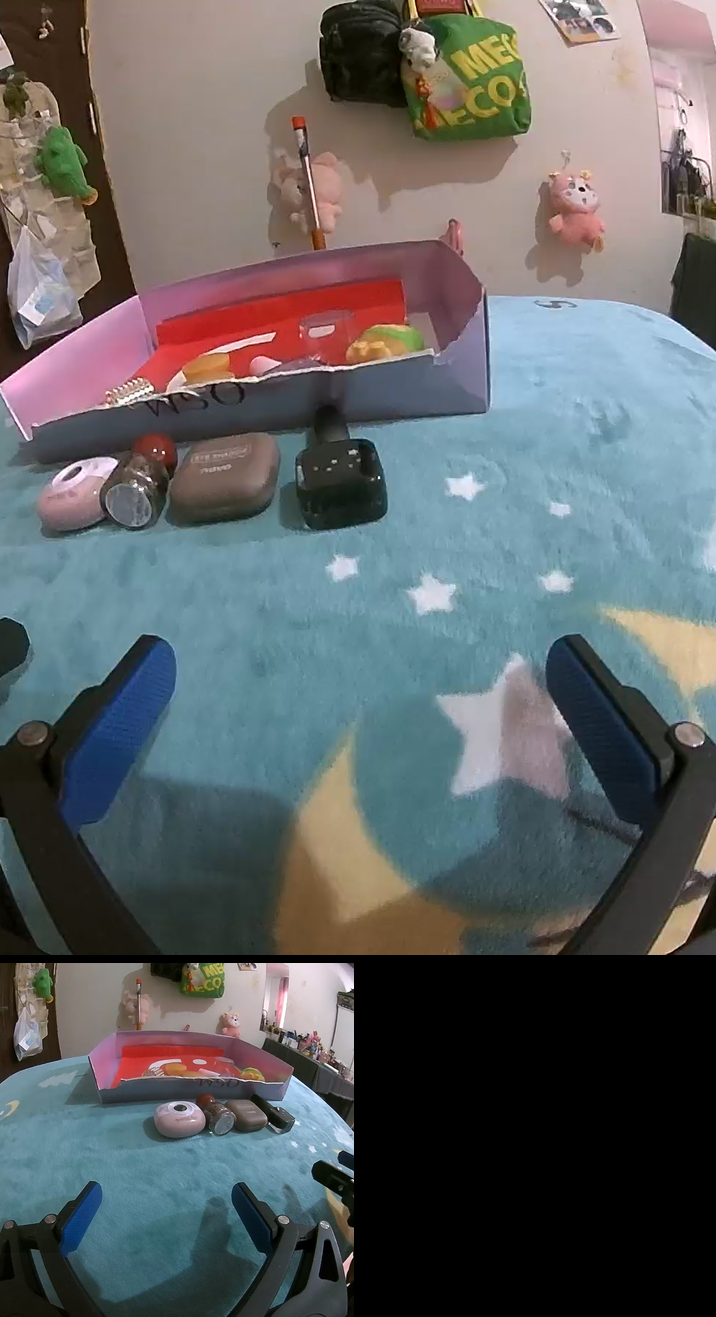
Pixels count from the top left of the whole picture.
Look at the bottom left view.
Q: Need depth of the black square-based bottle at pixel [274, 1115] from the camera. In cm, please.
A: 18.3
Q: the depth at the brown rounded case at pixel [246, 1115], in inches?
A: 6.9
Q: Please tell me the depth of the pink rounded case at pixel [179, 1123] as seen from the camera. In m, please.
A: 0.154
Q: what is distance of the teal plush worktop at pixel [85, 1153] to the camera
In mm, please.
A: 147
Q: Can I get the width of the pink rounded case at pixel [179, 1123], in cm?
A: 4.9
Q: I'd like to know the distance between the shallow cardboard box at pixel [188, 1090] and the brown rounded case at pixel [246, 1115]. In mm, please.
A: 79
